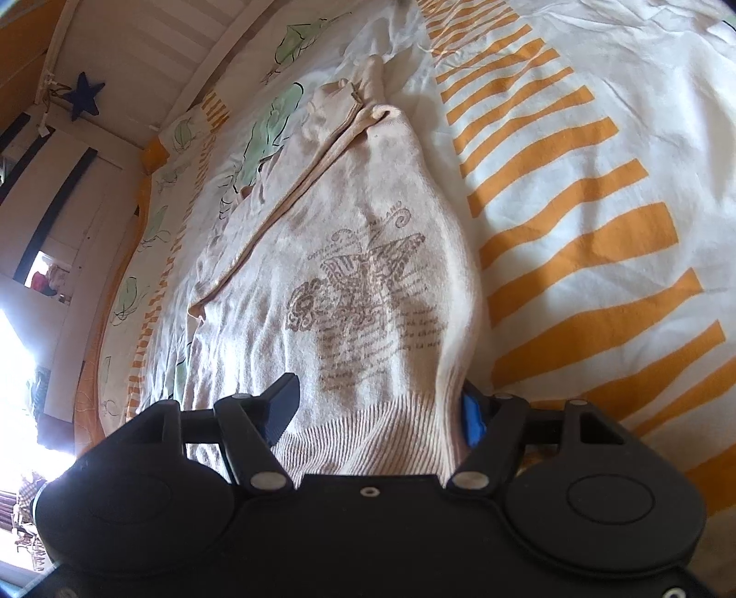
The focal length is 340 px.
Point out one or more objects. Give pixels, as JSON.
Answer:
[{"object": "blue star", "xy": [85, 97]}]

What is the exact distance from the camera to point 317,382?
197 millimetres

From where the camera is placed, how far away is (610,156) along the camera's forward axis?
0.395 ft

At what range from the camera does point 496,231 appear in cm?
15.9

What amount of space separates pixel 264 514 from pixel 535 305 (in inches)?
4.85

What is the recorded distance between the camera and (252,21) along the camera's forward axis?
2.839 ft

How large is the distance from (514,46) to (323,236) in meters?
0.22

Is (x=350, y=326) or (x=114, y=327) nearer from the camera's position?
(x=350, y=326)

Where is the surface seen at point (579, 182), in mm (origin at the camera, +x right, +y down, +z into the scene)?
(95, -54, 129)

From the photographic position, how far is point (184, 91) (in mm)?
1057

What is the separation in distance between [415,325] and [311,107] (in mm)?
378

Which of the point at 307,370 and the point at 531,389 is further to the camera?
the point at 307,370

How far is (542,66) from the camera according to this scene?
165mm

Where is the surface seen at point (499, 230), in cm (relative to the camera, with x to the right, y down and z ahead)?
(6.3, -3.5, 15.8)

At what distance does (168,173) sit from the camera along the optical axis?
3.554 feet

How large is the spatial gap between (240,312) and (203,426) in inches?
9.78

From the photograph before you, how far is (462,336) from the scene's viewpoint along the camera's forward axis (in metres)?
0.14

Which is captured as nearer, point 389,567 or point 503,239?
point 389,567
